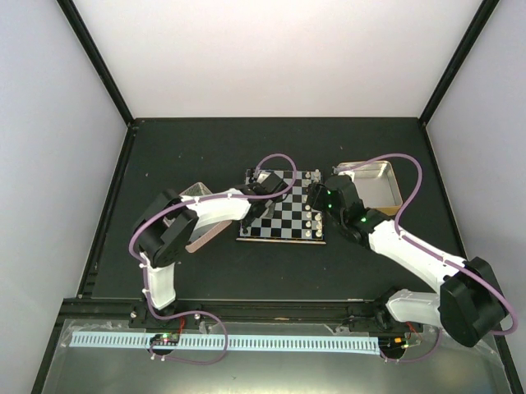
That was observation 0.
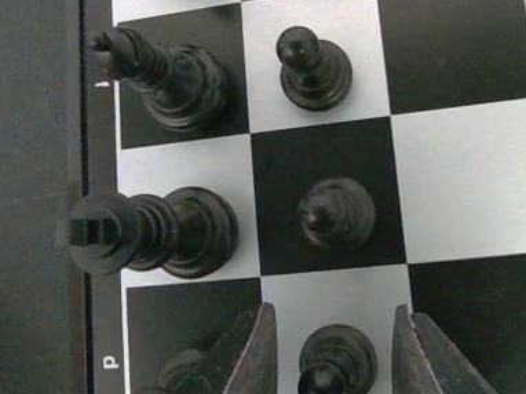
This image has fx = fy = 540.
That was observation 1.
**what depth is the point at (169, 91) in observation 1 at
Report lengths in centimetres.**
About 11.3 centimeters.

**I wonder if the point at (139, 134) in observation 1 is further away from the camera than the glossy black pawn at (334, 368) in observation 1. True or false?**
True.

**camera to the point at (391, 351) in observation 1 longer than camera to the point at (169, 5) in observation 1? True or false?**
False.

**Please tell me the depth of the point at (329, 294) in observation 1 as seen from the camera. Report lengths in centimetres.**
About 11.5 centimeters.

